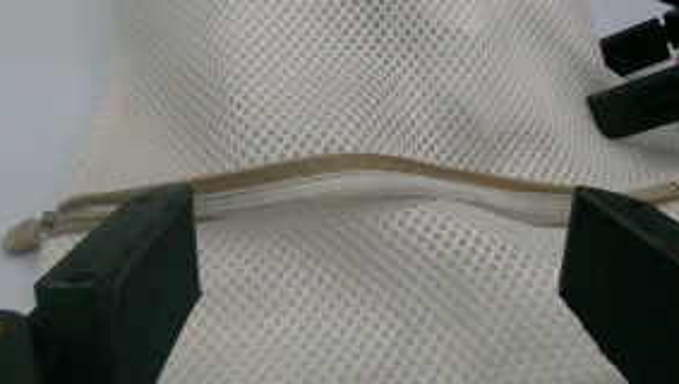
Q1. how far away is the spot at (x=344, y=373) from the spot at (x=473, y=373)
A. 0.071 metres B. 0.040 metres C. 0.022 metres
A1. B

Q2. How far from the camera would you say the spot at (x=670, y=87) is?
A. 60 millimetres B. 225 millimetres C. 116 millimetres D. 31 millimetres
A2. B

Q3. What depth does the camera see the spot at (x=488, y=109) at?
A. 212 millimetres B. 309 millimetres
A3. A

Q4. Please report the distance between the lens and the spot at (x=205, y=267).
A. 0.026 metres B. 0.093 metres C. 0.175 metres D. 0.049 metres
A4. C

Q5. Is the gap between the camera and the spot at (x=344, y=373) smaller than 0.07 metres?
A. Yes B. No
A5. B

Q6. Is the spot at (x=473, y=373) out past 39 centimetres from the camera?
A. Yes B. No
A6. B

